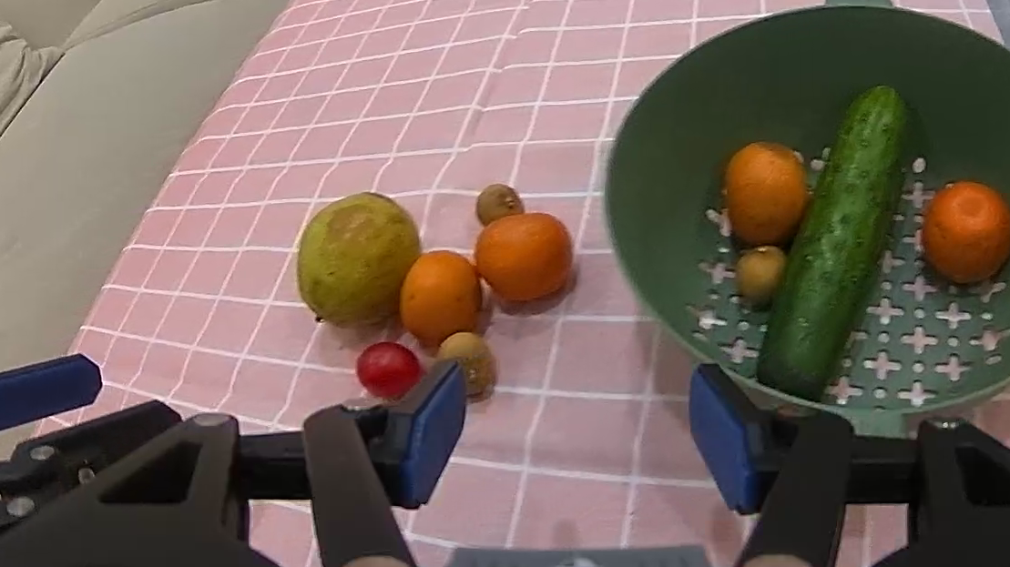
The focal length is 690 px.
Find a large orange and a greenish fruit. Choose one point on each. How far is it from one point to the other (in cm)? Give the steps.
Large orange: pixel (970, 229), depth ≈ 24.9 cm
Greenish fruit: pixel (358, 246), depth ≈ 30.7 cm
Difference in the image plane ≈ 26.5 cm
Depth difference = 30.7 - 24.9 = 5.8 cm
Total distance = √(difference in the image plane² + depth difference²) = √(26.5² + 5.8²) = 27.1 cm
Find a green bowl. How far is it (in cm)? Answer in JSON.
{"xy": [934, 349], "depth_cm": 25.8}
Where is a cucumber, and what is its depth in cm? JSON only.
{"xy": [839, 246], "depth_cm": 25.8}
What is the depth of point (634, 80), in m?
0.421
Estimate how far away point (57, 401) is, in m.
0.178
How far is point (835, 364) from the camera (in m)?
0.246
